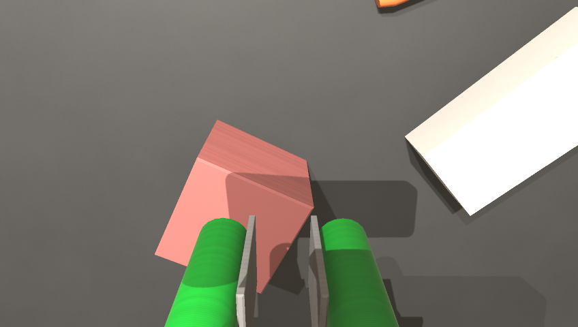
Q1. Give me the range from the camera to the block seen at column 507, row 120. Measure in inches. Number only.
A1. 6.0

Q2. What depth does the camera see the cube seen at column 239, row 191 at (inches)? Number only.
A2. 5.4

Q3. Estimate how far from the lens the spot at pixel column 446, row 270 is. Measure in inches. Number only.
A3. 8.5

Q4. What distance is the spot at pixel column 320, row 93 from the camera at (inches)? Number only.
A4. 6.7

